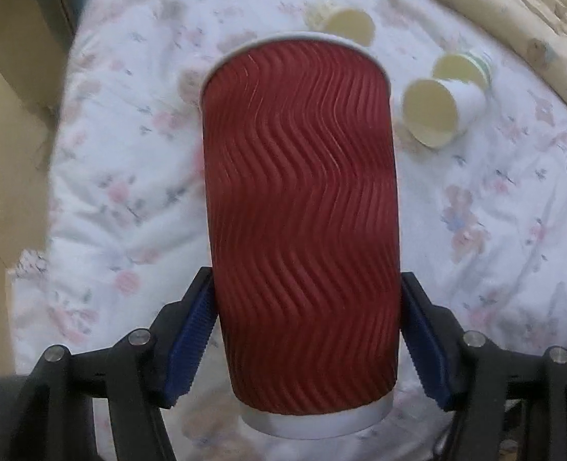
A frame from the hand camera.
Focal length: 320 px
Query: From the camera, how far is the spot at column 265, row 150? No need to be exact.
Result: Around 9 cm
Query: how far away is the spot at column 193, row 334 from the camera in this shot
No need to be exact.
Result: Around 9 cm
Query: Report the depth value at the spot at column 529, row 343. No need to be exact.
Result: Around 21 cm
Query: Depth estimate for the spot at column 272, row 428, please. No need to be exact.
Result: Around 9 cm
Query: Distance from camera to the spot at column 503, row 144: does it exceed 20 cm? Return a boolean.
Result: True
